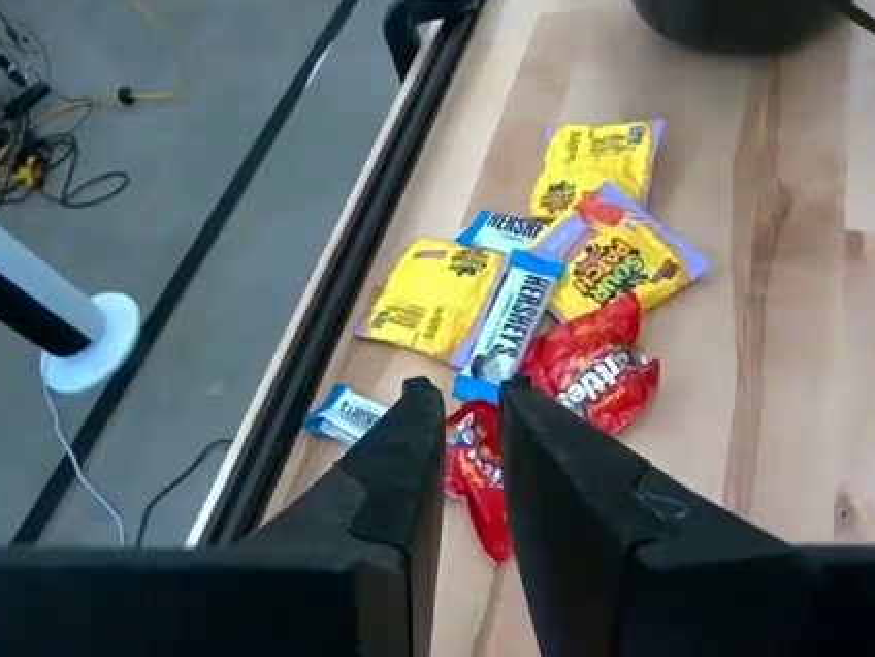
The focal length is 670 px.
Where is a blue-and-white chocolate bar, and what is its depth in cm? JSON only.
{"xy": [494, 360], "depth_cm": 36.9}
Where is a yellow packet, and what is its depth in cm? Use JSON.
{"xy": [426, 317], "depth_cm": 40.1}
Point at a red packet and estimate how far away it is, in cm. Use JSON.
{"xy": [475, 482], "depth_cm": 32.1}
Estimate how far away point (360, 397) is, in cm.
38.5
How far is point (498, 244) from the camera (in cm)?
41.3
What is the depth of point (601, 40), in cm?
50.3
